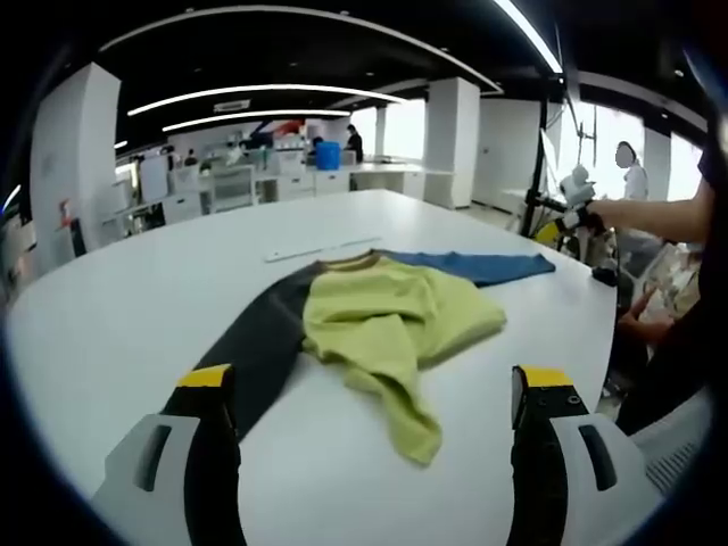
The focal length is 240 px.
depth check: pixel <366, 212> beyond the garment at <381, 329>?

yes

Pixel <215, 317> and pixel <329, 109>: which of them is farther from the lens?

pixel <329, 109>

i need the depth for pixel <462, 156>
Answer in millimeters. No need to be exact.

3729 millimetres

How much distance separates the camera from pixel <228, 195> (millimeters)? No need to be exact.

1843 millimetres

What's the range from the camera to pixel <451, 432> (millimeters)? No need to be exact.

173 millimetres

